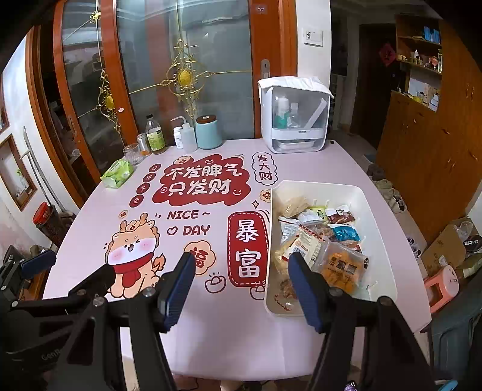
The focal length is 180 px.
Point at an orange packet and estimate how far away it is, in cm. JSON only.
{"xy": [340, 262], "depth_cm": 28.1}
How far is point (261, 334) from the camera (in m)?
0.27
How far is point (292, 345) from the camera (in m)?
0.25
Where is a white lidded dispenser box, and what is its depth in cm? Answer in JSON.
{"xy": [294, 117], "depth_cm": 60.4}
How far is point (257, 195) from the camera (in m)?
0.53
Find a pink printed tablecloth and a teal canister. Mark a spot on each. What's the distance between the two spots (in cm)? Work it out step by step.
Pink printed tablecloth: at (226, 331), depth ≈ 27.7 cm
Teal canister: at (208, 132), depth ≈ 70.3 cm
Offset in the image plane ≈ 53.9 cm
Depth offset = 70.3 - 27.7 = 42.6 cm
Distance = √(offset in the image plane² + depth offset²) = √(53.9² + 42.6²) = 68.7 cm
